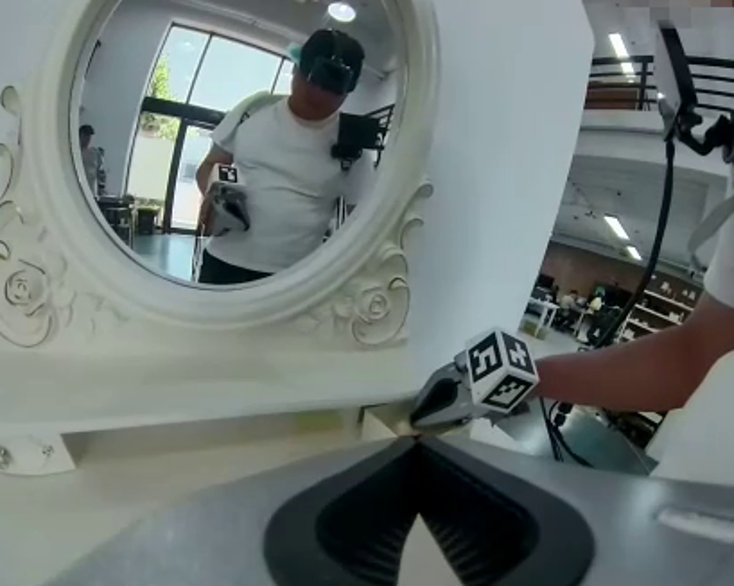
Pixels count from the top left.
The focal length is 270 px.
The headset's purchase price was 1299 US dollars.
What's the additional depth of the point at (487,235) compared with the point at (293,328)? -> 18.6 centimetres, approximately.
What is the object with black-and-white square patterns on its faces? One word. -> Cube
For the point at (243,420) and the point at (489,386), which is farther from the camera? -> It's the point at (243,420).
Depth estimate for the point at (219,285), please. -> Looks like 36.9 centimetres.
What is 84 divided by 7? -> It's 12
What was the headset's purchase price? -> 1299 US dollars
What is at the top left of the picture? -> It is a mirror in an ornate white frame.
How far away from the viewer does the raised shelf at (169,393) sit? -> Around 28.2 centimetres.
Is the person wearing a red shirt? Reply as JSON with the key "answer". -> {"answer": "no"}
